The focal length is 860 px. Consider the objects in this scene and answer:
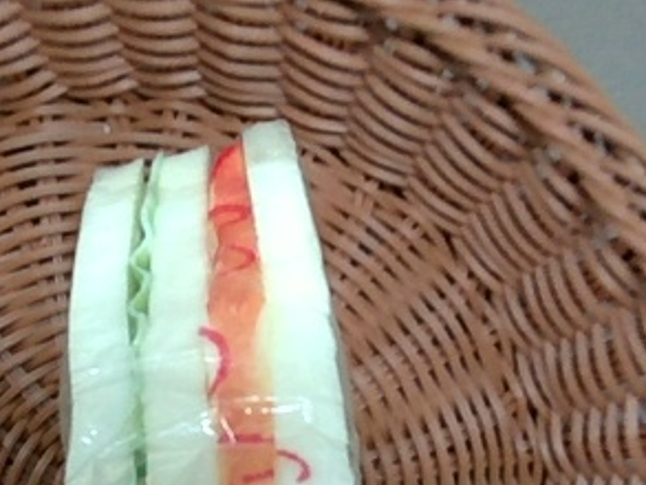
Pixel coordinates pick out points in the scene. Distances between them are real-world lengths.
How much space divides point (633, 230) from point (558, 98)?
0.106 feet

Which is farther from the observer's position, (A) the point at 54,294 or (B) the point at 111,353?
(A) the point at 54,294

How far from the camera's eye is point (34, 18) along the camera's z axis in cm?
19.9

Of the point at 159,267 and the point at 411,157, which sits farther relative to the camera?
the point at 411,157

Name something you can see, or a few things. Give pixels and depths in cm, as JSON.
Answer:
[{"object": "sandwich", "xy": [210, 419], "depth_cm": 13.8}]

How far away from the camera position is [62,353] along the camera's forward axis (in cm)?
21.9

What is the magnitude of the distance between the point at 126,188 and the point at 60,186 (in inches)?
2.41

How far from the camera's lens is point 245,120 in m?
0.229

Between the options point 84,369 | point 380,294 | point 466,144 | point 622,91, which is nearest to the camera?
point 84,369

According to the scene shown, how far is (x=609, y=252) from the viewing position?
0.195 metres

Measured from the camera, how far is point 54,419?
0.721 ft

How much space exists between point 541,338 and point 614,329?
2.4 cm

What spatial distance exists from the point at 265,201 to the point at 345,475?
0.175ft

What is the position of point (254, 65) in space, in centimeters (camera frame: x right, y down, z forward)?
(-1.7, -4.2, 21.2)

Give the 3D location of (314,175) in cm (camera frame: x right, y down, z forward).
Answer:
(-0.3, -1.7, 22.7)

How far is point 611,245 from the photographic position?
0.194 m

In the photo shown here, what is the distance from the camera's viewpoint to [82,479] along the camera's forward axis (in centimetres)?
13.6

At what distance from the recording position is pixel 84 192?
8.70 inches
